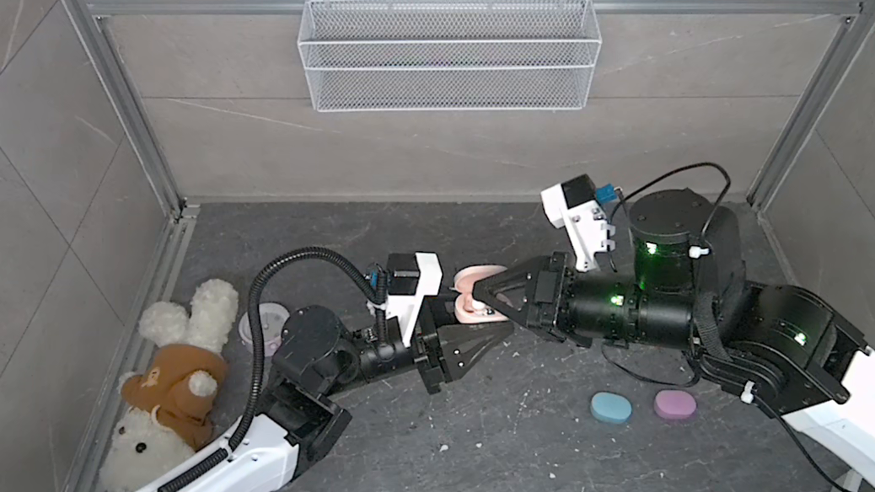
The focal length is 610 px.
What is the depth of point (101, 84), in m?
1.022
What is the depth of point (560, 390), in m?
0.967
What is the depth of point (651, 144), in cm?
116.4
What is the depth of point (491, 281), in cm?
56.5
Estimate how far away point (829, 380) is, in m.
0.401
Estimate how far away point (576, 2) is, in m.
0.922
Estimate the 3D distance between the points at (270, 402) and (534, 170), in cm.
77.2
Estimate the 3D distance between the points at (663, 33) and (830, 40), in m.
0.279
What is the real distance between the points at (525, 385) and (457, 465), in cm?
16.9
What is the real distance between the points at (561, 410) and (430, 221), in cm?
44.9
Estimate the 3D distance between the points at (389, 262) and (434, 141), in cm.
62.3
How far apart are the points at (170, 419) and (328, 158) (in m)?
0.562
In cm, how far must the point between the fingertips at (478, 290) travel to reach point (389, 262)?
8.8
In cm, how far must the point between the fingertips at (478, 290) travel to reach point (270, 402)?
23.0
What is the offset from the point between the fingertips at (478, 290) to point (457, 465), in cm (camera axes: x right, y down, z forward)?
-1.1, 27.3, 30.9
